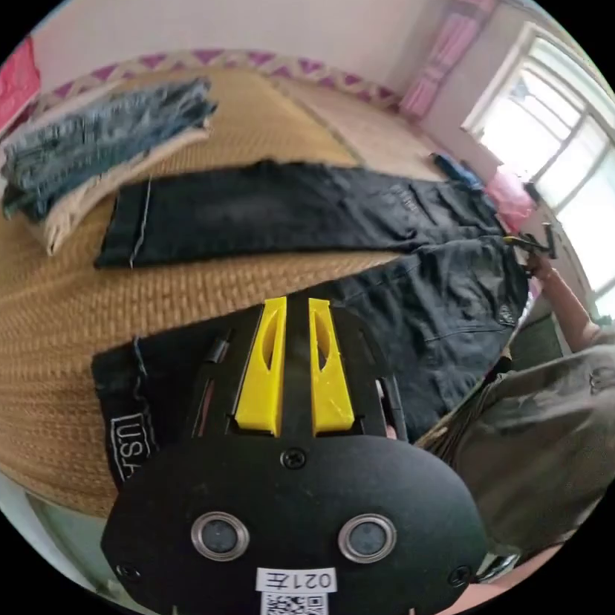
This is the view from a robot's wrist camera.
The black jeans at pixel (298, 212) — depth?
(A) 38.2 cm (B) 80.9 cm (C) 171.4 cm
(A)
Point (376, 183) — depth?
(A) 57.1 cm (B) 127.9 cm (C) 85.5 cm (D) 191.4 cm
(A)
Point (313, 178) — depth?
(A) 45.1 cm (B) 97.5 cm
(A)
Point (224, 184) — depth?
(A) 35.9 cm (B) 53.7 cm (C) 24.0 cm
(A)
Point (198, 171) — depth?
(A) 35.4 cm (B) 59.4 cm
(A)
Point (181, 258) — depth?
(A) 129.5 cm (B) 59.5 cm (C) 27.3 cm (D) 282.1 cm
(C)
